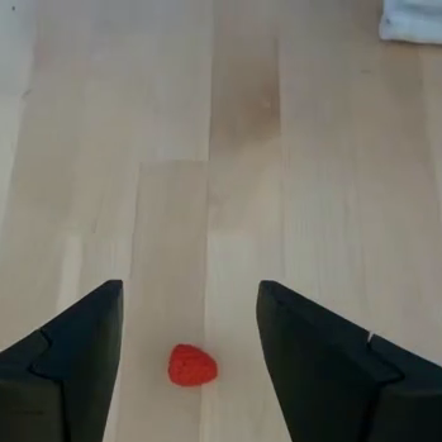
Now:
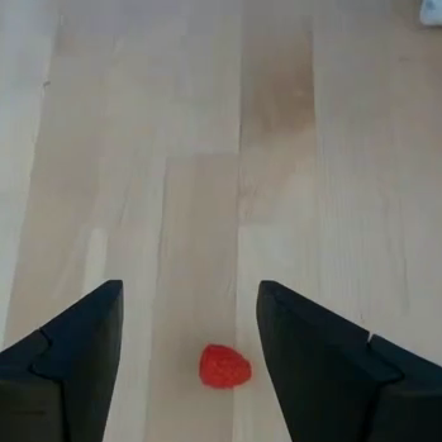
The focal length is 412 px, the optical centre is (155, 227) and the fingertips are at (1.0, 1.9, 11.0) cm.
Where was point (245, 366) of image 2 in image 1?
[211, 365]
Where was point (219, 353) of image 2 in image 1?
[186, 353]
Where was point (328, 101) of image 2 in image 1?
[294, 111]
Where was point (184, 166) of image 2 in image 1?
[156, 174]
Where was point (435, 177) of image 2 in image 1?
[391, 185]
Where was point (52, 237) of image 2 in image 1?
[30, 243]
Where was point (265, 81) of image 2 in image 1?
[234, 92]
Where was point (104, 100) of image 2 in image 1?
[81, 109]
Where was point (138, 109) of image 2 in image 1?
[113, 118]
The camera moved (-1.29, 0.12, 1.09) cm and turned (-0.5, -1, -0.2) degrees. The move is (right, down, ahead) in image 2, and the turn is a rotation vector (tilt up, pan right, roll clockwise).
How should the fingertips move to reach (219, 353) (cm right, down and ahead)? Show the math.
In image 1: (186, 353)
Lens distortion: small
Corrected for the turn = (186, 353) rotated by (0.5, 1, 0.2) degrees = (193, 349)
Disparity in x = 193 - 219 = -26 px
Pixels from centre = 193 - 155 = 38 px
Depth = (focal length * move right - pixels from centre * move ahead) / disparity = (412 * (-1.29) - 38 * 1.09) / (-26) = (-531.48 - 41.42) / (-26) = -572.9 / (-26) = 22.0 cm
Right of the camera = (x - centre x) * depth / focal length = (219 - 155) * 22.0 / 412 = 3.4 cm
Down from the camera = (y - centre y) * depth / focal length = (353 - 227) * 22.0 / 412 = 6.7 cm
From the fingertips = (right, down, depth) - fingertips = (3.4, 6.7, 22.0) - (1.0, 1.9, 11.0) = (2.4, 4.8, 11.0) cm
Would closing now pinch that exact spot? no
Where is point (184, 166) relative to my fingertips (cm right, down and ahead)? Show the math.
In image 1: (156, 174)
Lens distortion: small
Corrected for the turn = (156, 174) rotated by (0.5, 1, 0.2) degrees = (163, 170)
Disparity in x = 163 - 184 = -21 px
Pixels from centre = 163 - 155 = 8 px
Depth = (focal length * move right - pixels from centre * move ahead) / disparity = (412 * (-1.29) - 8 * 1.09) / (-21) = (-531.48 - 8.72) / (-21) = -540.2 / (-21) = 25.7 cm
Right of the camera = (x - centre x) * depth / focal length = (184 - 155) * 25.7 / 412 = 1.8 cm
Down from the camera = (y - centre y) * depth / focal length = (166 - 227) * 25.7 / 412 = -3.8 cm
From the fingertips = (right, down, depth) - fingertips = (1.8, -3.8, 25.7) - (1.0, 1.9, 11.0) = (0.8, -5.7, 14.7) cm
Would closing now pinch that exact spot? no
